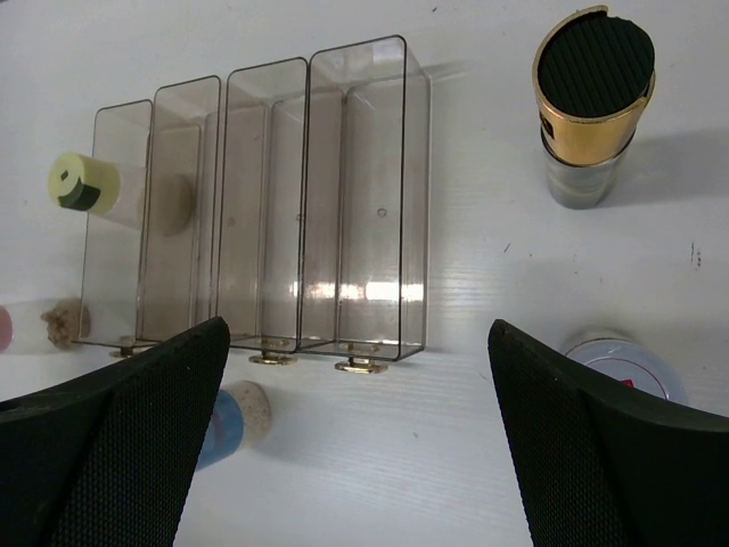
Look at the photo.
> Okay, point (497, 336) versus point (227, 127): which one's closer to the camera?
point (497, 336)
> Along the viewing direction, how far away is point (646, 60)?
15.1 centimeters
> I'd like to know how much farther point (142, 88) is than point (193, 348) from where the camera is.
37.0 centimeters
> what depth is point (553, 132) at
18.4 centimeters
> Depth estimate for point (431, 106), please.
36.0 centimeters
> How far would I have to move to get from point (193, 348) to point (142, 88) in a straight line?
47.9 centimeters
